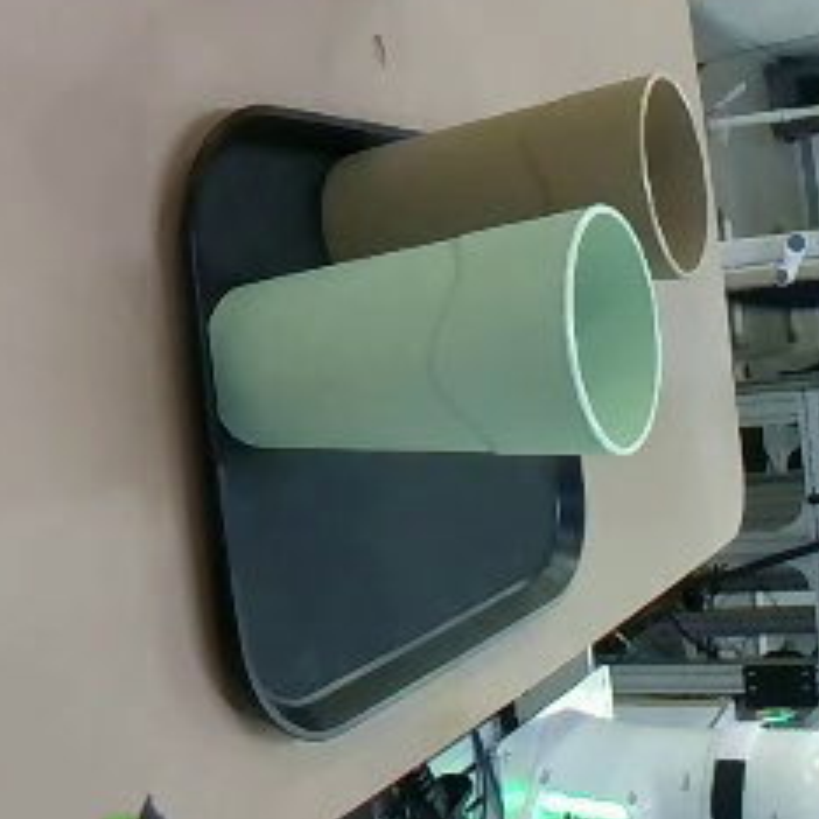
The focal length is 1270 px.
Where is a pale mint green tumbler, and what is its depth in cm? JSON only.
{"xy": [502, 341], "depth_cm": 40.9}
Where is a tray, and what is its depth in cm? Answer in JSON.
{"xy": [369, 568], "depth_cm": 57.2}
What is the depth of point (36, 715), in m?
0.386
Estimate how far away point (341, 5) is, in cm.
59.6
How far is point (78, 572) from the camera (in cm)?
41.3
